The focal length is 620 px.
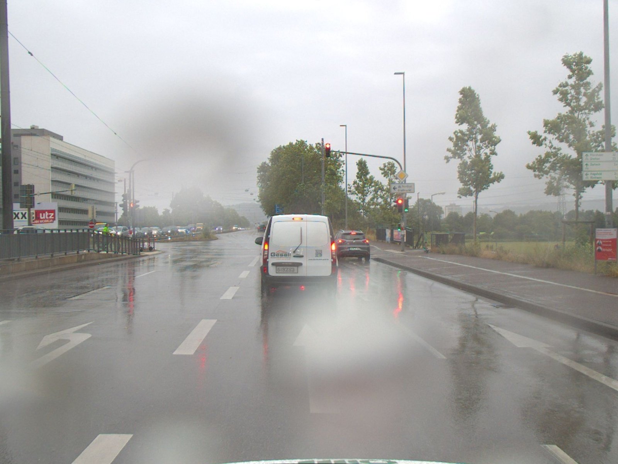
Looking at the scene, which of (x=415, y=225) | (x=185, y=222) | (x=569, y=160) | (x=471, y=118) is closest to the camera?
(x=569, y=160)

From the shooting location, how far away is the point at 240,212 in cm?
1359

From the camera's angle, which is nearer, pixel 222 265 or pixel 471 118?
pixel 222 265

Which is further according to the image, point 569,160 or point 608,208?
point 569,160

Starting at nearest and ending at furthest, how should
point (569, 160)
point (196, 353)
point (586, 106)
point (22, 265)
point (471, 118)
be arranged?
1. point (196, 353)
2. point (22, 265)
3. point (569, 160)
4. point (586, 106)
5. point (471, 118)

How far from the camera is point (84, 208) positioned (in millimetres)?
61738

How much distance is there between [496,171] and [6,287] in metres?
24.4

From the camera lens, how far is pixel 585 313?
10.5 metres

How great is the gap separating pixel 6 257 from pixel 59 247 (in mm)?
4550

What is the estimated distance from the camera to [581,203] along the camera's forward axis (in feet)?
71.8

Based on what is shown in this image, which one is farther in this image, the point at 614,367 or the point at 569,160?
the point at 569,160

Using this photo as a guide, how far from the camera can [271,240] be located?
1361 cm

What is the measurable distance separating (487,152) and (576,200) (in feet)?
40.3

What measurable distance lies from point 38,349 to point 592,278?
44.0ft

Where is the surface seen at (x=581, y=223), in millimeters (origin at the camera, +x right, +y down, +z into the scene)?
(9485, -291, 21573)

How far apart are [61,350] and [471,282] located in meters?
11.5

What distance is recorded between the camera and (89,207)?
62.0 metres

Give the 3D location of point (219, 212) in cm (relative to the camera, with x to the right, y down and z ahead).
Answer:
(-198, -42, 1372)

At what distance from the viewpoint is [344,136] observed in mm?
39621

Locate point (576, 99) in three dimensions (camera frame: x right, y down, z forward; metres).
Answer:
(9.50, -4.47, 22.05)

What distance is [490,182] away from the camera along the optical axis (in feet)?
105

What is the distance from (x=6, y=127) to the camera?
19.7 m

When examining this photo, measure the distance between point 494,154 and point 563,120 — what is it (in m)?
12.0
